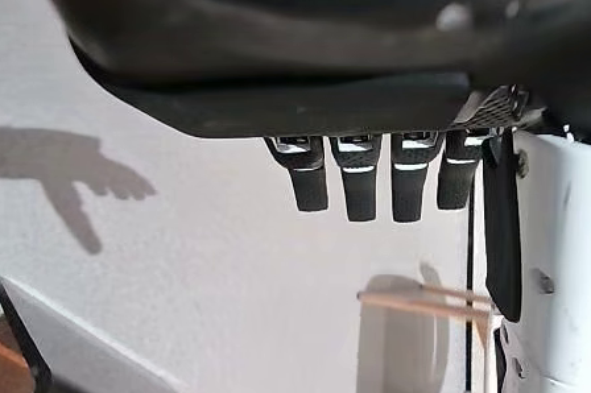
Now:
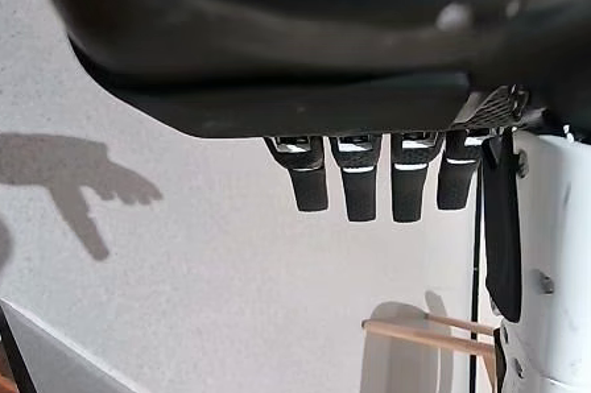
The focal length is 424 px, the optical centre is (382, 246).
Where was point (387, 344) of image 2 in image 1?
[383, 314]
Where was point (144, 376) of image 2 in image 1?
[145, 347]
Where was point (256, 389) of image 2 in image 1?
[255, 358]
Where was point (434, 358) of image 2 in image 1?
[430, 326]
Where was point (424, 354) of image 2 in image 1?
[420, 322]
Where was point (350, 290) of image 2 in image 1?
[344, 262]
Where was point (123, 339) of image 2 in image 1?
[122, 312]
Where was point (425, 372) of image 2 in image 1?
[421, 341]
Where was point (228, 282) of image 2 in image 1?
[222, 256]
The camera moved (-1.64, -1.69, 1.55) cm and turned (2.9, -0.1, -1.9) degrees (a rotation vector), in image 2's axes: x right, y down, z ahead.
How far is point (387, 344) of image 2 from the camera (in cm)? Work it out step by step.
Same point in image 1: (383, 314)
Lens distortion: small
With the camera's turn undone = (383, 314) rotated by (-2.9, 0.1, 1.9) degrees = (381, 336)
Disparity in y = 336 - 344 = -8 px, too small to triangulate
Estimated depth ≈ 114.0 cm
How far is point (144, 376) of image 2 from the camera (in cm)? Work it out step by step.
Same point in image 1: (145, 347)
Lens distortion: small
With the camera's turn undone = (145, 347) rotated by (-2.9, 0.1, 1.9) degrees = (139, 362)
Disparity in y = 362 - 376 = -14 px
Pixels from centre = 362 - 246 = 116 px
Depth = (focal length × move down - pixels from centre × move ahead) / disparity = (424 × (-1.69) - 116 × 1.55) / (-14) = (-716.56 - 179.8) / (-14) = -896.36 / (-14) = 64.0 cm
